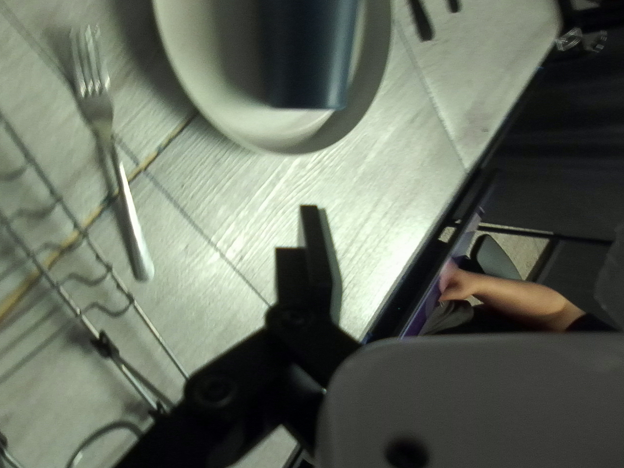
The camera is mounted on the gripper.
Say the depth of the surface at <330, 40>. No need to be exact.
Answer: roughly 14 inches
distance camera the dark blue cup at <302, 41>
No need to be exact.
Answer: roughly 14 inches
What distance is the fork at <111, 166> from the camera at? No need to be exact.
Answer: roughly 13 inches
